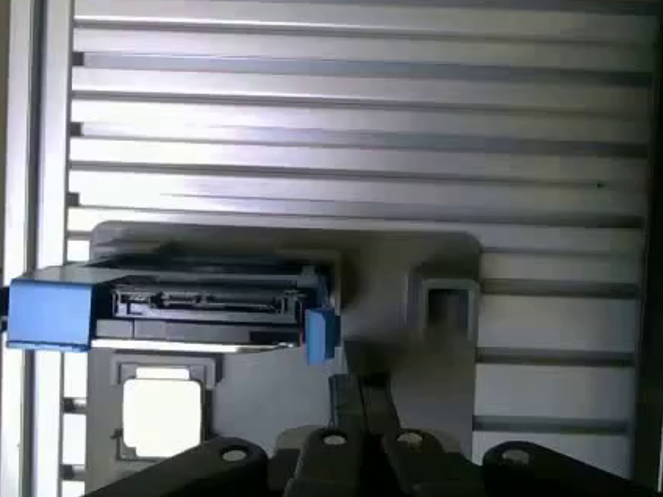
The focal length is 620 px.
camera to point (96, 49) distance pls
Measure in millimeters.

It's 339 mm away.

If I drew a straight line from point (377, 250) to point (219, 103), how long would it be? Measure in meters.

That's roughly 0.12 m.

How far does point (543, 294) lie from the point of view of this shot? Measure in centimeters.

Estimated at 35 cm.

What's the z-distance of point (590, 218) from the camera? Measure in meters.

0.35 m, roughly.

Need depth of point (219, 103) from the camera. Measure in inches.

13 in or so.

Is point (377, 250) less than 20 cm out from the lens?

No.

